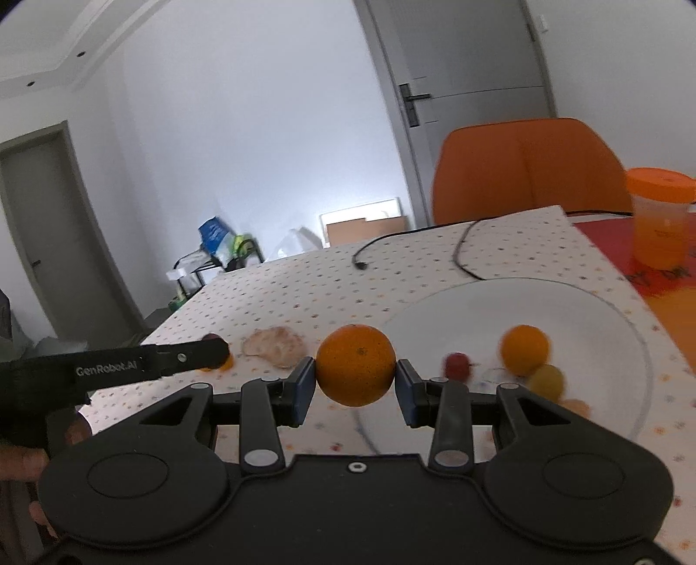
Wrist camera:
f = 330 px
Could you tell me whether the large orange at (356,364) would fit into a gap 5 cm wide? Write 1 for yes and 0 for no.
1

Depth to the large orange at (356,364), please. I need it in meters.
0.123 m.

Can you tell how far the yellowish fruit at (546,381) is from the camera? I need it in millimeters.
180 mm.

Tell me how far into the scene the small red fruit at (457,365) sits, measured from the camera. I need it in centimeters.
22.7 cm.

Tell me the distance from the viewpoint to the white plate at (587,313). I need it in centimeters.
21.2 cm.

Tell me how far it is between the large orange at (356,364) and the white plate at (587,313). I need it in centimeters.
20.6 cm.

